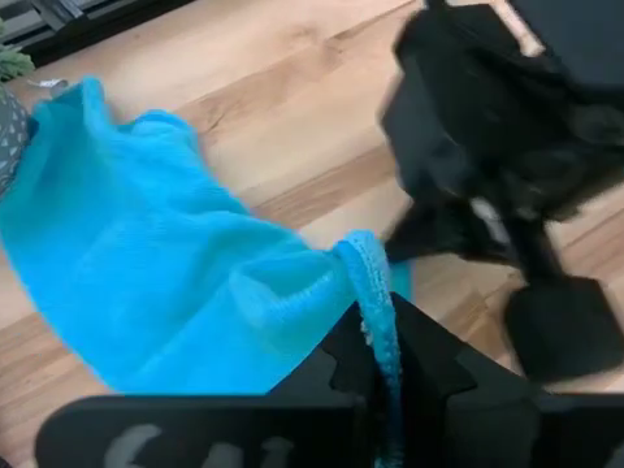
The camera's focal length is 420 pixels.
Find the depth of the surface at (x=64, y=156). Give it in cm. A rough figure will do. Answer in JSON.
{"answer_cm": 30}
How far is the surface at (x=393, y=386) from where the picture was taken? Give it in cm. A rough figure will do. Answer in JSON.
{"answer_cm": 8}
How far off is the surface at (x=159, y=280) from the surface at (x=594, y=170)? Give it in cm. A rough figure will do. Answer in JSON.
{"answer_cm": 23}
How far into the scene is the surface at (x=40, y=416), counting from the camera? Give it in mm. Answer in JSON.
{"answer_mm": 245}
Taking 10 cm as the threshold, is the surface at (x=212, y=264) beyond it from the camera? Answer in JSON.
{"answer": true}
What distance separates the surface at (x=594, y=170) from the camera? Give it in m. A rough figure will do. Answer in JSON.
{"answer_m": 0.15}
